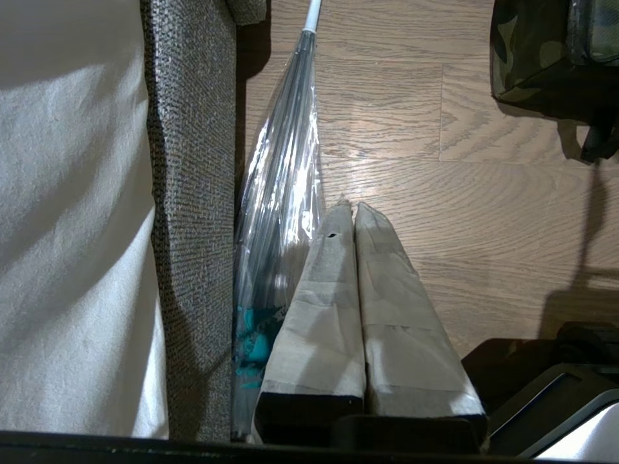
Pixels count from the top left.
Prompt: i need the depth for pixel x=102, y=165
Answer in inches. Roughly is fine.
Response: That's 7 in.

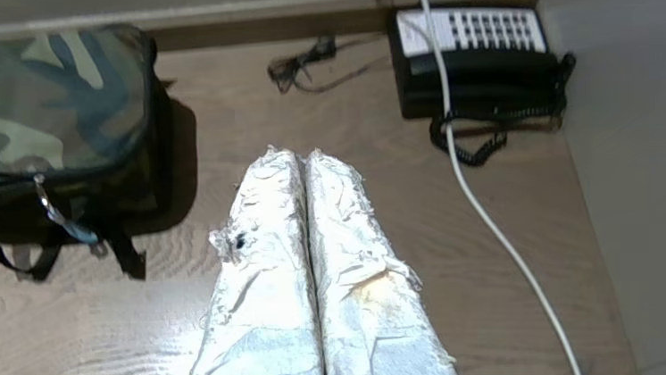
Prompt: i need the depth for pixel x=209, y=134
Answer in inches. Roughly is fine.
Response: That's 32 in.

